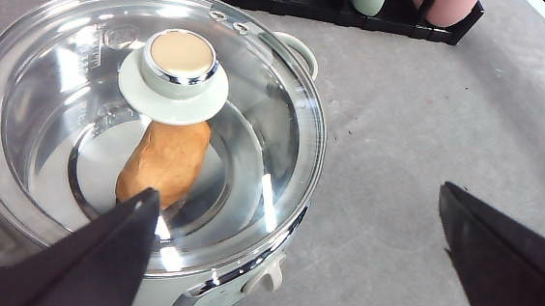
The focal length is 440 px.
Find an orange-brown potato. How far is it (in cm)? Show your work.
Position in the image: (165, 161)
Edge pixels: (137, 146), (193, 180)
Apparent size = √((193 − 137)² + (180 − 146)²) = 66 px
Real size ≈ 5.0 cm
Depth = focal length × real size ÷ apparent size = 440 × 5.0 ÷ 66 = 33.3 cm
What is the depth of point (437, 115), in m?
0.633
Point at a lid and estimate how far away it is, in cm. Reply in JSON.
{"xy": [65, 130], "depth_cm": 37.3}
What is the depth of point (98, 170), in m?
0.378
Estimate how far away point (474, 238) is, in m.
0.104
